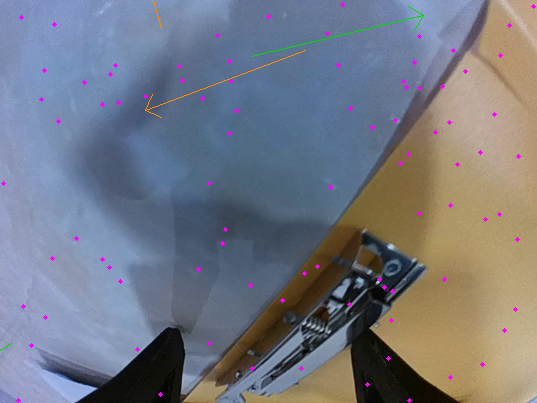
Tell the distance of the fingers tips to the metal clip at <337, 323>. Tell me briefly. 3.0 cm.
